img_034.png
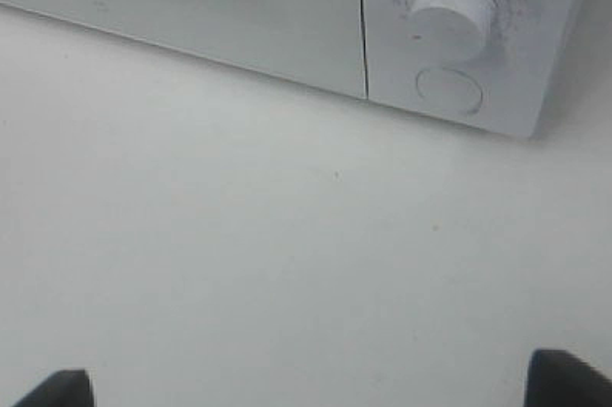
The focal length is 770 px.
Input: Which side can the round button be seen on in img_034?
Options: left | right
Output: right
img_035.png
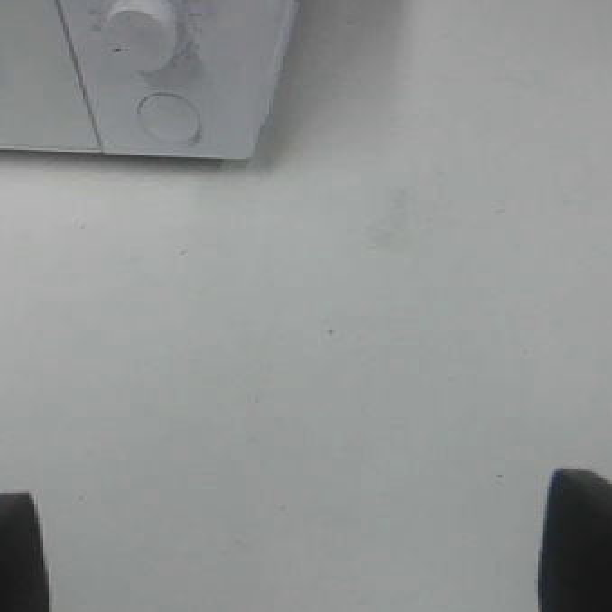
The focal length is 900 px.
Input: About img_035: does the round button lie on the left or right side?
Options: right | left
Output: left
